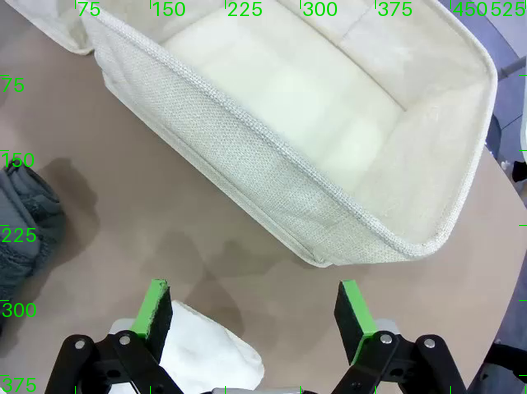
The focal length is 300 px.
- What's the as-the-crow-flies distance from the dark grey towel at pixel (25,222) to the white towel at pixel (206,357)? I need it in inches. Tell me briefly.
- Straight line: 5.9 in.
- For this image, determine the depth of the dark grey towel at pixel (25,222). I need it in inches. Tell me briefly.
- About 6.0 in from the camera.
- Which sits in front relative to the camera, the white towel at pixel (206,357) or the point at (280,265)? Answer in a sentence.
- The white towel at pixel (206,357) is nearer the lens.
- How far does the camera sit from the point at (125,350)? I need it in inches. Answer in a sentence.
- That's 3.4 in.
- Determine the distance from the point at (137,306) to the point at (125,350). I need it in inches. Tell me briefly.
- 5.9 in
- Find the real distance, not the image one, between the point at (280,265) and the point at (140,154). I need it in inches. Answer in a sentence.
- It comes to 5.9 in.
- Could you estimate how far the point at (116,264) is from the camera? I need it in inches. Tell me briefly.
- Roughly 8.7 in from the viewpoint.
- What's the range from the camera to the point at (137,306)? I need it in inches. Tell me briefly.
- 8.7 in or so.
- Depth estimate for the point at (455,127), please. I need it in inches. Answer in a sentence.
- The camera is 7.2 in from the point at (455,127).
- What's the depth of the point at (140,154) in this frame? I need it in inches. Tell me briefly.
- Estimated at 9.2 in.
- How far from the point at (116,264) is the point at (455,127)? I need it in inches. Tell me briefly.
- Estimated: 11.2 in.
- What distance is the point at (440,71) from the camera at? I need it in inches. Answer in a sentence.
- I'd estimate 8.8 in.
